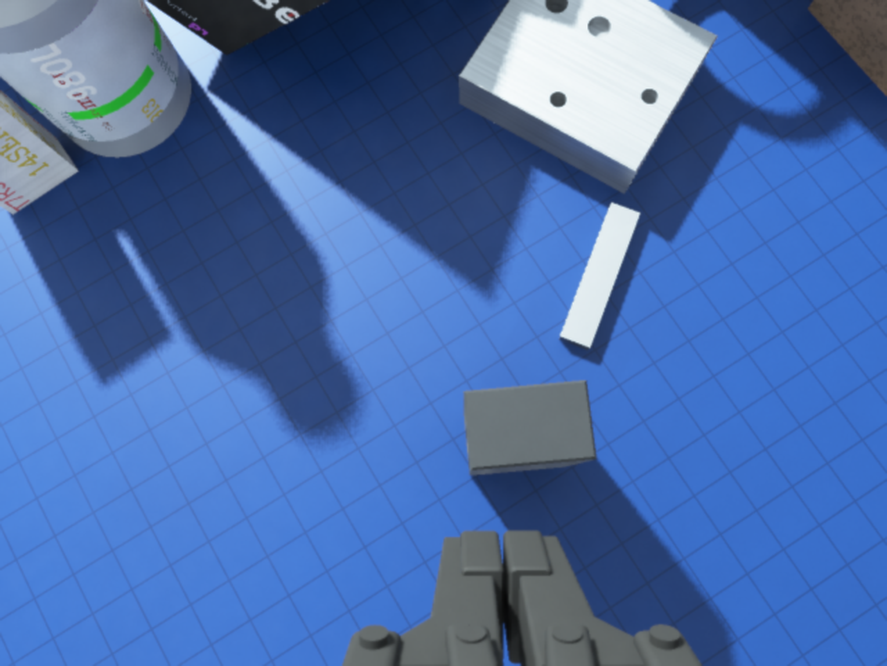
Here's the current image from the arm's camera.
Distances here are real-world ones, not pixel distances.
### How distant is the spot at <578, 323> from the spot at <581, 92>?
Roughly 3.7 inches.

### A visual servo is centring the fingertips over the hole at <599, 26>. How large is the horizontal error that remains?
Roughly 8.2 inches.

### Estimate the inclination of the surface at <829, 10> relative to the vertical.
Roughly 0°.

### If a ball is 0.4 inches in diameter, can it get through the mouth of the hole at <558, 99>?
No.

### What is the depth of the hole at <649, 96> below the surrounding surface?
Roughly 0.2 inches.

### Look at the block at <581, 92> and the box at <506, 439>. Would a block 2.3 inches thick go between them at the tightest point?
Yes.

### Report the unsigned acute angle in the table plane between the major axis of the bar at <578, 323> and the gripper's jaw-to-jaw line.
Roughly 68°.

